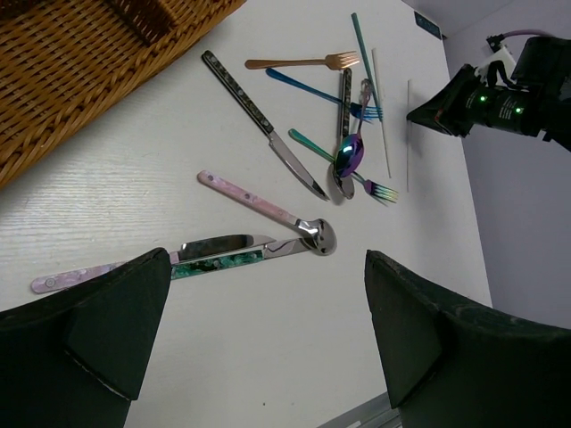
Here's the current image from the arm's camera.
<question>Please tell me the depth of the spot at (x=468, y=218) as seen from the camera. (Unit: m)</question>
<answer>Approx. 0.728 m</answer>
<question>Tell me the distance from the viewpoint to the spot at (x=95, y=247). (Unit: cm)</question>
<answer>Approx. 29.4 cm</answer>
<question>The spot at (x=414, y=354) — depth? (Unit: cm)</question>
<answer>Approx. 9.3 cm</answer>
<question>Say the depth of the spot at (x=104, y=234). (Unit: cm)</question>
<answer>Approx. 30.1 cm</answer>
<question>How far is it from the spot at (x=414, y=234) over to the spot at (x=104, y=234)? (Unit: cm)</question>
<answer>Approx. 47.9 cm</answer>
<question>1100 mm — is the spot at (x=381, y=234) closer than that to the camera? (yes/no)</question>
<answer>Yes</answer>
